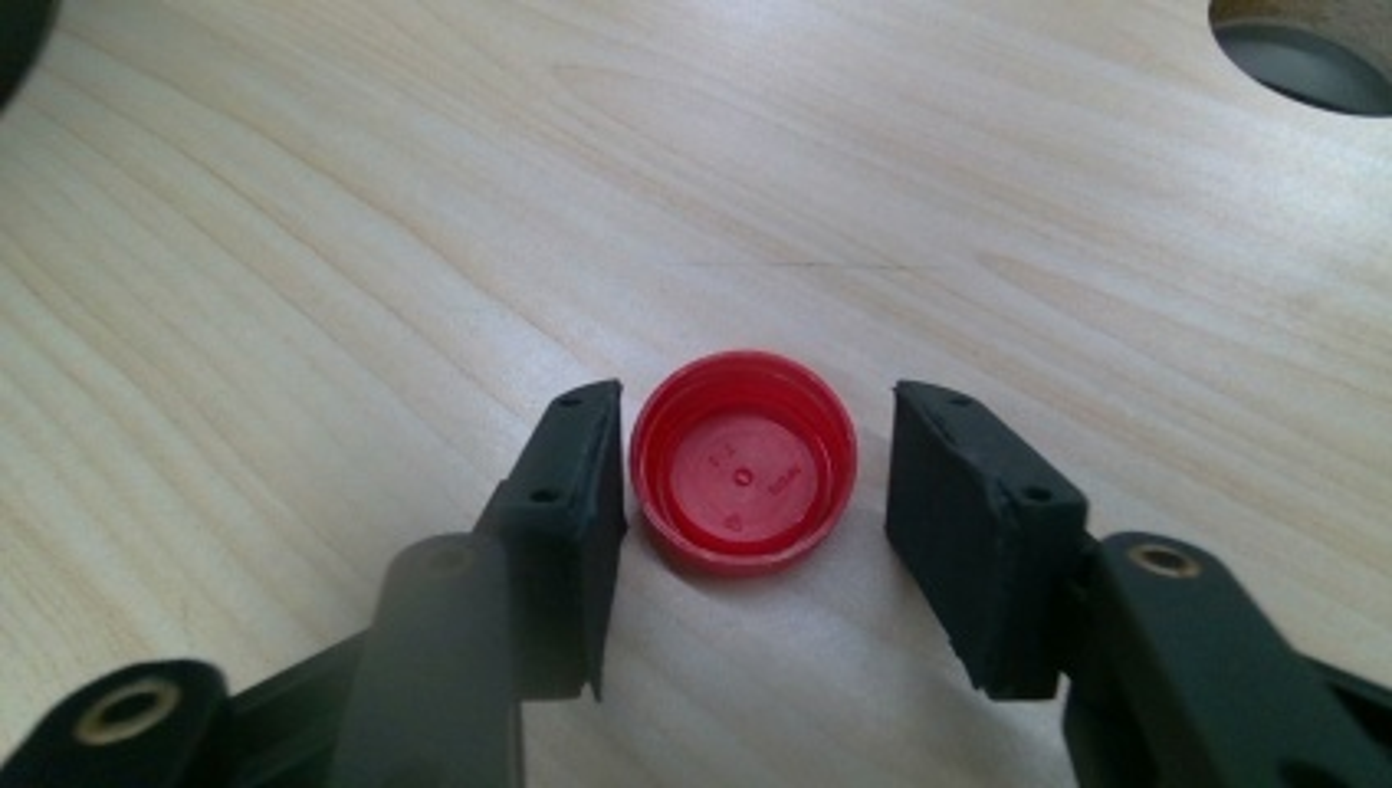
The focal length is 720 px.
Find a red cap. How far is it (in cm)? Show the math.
Pixel: (740, 458)
Edge pixels: (743, 352), (743, 572)
Apparent size = 572 - 352 = 220 px
Actual size ≈ 3.2 cm
Distance from the camera = focal length * actual size / apparent size = 720 * 3.2 / 220 = 10.5 cm
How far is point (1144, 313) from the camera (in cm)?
12.3
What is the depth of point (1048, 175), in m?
0.137
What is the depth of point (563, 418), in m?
0.087
